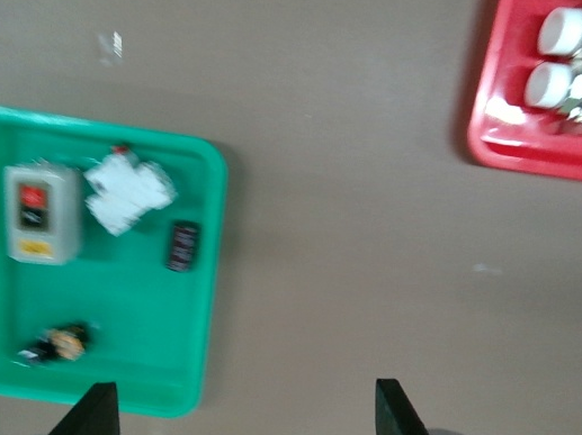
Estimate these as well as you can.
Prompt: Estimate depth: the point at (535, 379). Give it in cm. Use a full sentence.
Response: The camera sees the point at (535, 379) at a depth of 53.8 centimeters.

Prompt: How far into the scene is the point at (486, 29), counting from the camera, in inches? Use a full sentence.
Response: The depth of the point at (486, 29) is 17.3 inches.

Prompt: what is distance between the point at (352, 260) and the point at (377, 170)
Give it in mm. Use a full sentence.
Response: Going straight from the point at (352, 260) to the point at (377, 170) covers 104 millimeters.

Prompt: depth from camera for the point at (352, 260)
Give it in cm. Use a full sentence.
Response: The distance from the camera to the point at (352, 260) is 49.5 centimeters.

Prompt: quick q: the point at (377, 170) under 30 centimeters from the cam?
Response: No.

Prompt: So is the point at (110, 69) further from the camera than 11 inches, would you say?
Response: Yes.

